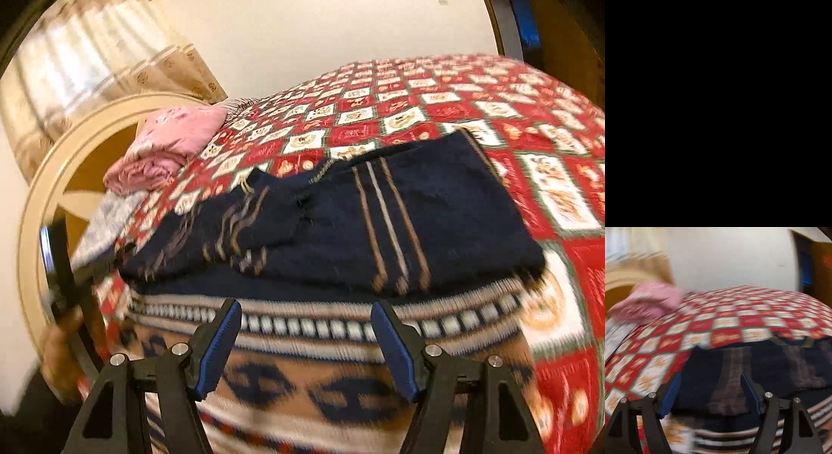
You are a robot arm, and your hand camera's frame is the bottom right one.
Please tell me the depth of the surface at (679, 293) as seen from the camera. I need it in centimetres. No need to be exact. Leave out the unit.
86
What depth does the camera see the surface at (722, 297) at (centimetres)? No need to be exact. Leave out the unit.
79
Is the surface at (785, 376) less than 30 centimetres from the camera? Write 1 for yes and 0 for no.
1
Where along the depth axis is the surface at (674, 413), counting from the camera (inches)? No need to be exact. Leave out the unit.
6
